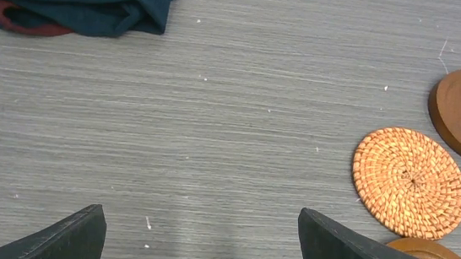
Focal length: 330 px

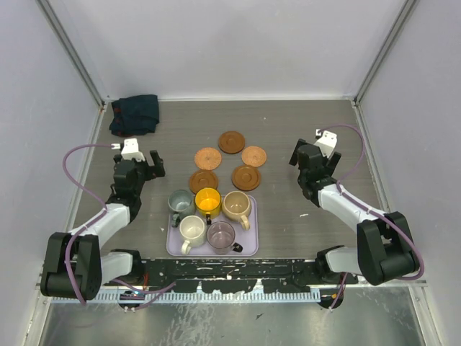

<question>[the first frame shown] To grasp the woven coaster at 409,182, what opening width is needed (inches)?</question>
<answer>4.2</answer>
